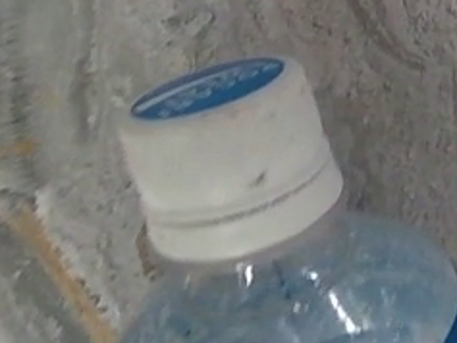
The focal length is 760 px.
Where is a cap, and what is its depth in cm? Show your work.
Position in the image: (234, 168)
Opposite edges: (139, 192), (322, 130)
Size in pixels = √((322 - 139)² + (192 - 130)²) = 193 px
Real size ≈ 2.8 cm
Depth = focal length × real size / size in pixels = 760 × 2.8 / 193 = 11.0 cm
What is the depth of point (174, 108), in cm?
10.9
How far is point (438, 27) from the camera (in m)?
0.160
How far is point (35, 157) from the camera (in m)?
0.141
